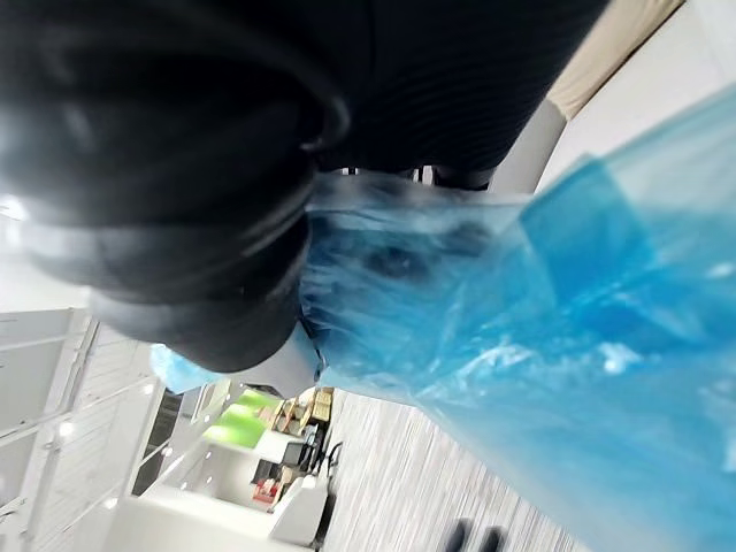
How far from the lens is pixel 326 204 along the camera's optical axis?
3.61 inches

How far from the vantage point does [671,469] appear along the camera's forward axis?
0.076 m

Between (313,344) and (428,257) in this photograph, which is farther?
(313,344)

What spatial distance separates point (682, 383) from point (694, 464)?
0.021 metres

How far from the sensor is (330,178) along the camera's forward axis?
3.46 inches

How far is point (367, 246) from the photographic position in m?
0.092

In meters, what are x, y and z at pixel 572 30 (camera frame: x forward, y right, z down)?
(0.047, 0.029, -0.036)

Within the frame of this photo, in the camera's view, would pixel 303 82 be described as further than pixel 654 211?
No

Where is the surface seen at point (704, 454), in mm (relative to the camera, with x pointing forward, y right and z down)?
(71, 72, 34)

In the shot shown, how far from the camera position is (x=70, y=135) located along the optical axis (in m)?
0.037

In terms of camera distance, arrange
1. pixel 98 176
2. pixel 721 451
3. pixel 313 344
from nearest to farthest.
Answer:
pixel 98 176 < pixel 721 451 < pixel 313 344

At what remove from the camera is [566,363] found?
0.242 ft

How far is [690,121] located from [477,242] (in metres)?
0.120

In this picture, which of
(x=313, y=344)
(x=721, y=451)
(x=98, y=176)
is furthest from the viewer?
(x=313, y=344)

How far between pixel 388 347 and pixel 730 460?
0.090 meters

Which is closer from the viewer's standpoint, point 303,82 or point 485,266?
point 303,82

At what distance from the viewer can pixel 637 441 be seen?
0.251 feet

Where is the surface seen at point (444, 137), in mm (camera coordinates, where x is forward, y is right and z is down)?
(57, 14, -25)

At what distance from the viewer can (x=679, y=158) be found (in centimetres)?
10.8

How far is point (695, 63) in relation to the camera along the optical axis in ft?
1.480

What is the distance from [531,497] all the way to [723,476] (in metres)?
0.047

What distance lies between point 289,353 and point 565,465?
0.078 meters
